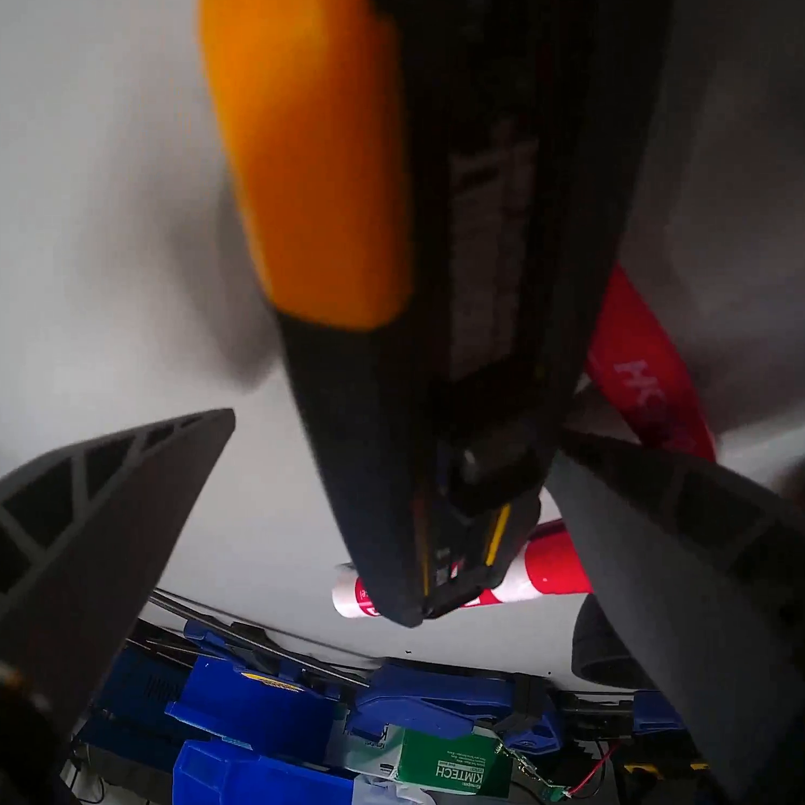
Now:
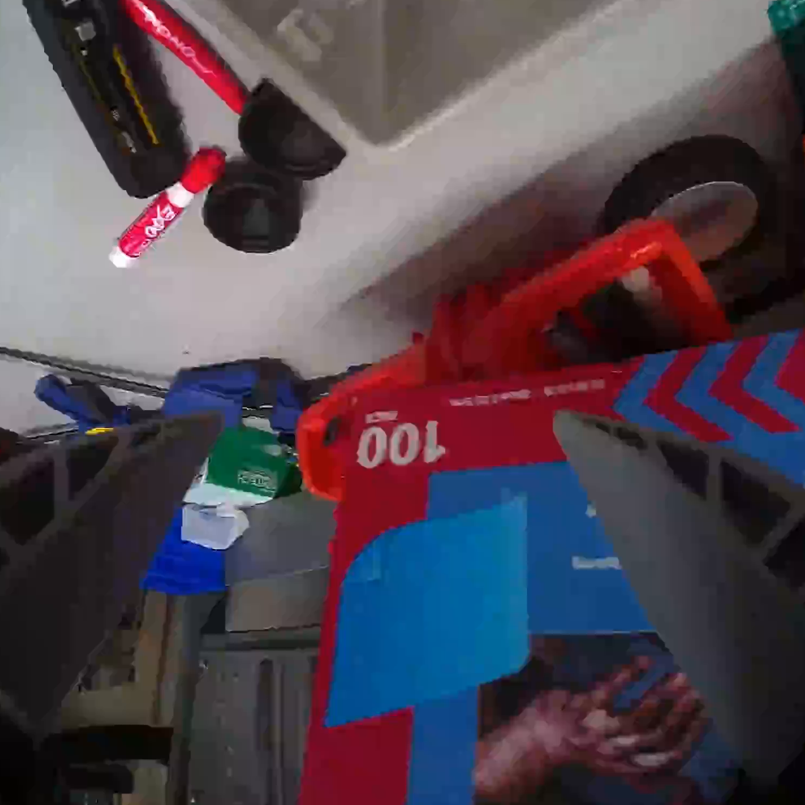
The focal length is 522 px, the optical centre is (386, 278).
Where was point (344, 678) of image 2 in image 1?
out of view
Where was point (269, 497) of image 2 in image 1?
[472, 792]
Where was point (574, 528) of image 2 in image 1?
out of view
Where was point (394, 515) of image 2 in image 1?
out of view
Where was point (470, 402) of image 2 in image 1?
out of view
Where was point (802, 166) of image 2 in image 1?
out of view
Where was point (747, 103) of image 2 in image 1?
out of view
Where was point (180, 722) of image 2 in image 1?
out of view
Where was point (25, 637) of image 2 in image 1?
on the gripper
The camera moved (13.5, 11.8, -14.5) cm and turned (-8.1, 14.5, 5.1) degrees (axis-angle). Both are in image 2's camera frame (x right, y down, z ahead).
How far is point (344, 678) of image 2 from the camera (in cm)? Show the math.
Same point in image 1: out of view, so can't triangulate
Depth ≈ 15.5 cm
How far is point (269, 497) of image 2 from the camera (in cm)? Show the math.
Same point in image 1: (472, 792)
Lens distortion: too large to triangulate
Depth ≈ 56.2 cm
